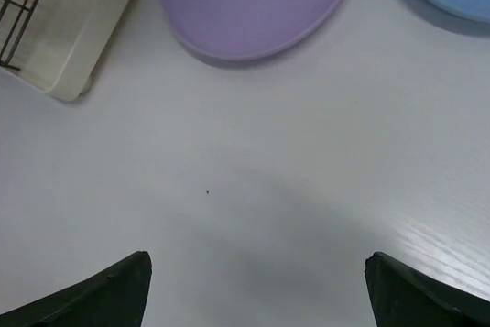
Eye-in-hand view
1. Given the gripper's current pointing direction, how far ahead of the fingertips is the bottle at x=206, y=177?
I don't see a bottle.
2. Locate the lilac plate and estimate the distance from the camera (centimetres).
x=253, y=16, 34.8 cm
